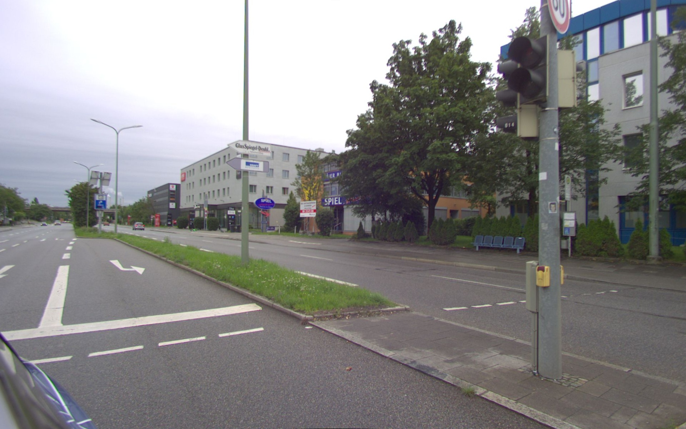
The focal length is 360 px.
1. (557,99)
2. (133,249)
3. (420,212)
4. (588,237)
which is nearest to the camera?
(557,99)

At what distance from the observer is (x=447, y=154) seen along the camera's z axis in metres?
19.7

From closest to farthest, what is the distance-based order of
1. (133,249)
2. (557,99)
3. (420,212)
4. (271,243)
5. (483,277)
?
(557,99) < (483,277) < (133,249) < (271,243) < (420,212)

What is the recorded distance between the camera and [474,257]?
16.9 m

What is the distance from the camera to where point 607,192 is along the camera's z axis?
2187 centimetres

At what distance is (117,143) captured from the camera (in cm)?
3330

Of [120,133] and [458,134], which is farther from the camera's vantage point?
[120,133]

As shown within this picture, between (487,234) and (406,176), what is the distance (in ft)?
19.3

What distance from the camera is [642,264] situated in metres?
13.3

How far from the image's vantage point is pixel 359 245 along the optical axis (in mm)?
25194

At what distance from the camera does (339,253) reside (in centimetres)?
2075

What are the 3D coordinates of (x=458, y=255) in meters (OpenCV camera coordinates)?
(6.00, 2.04, 17.75)

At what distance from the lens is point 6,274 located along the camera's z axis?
34.9ft

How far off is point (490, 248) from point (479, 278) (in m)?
8.89

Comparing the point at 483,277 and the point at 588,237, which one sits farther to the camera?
the point at 588,237

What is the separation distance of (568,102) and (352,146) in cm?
2133

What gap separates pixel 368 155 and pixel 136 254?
51.2 ft

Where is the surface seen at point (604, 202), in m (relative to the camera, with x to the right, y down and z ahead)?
(16.46, -0.63, 22.02)

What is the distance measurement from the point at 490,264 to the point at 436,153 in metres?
6.54

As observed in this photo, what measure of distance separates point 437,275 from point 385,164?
1385cm

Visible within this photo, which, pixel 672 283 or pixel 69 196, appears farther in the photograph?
pixel 69 196

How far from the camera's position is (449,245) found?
68.9ft

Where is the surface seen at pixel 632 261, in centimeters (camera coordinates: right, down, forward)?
(1135, 179, 1372)
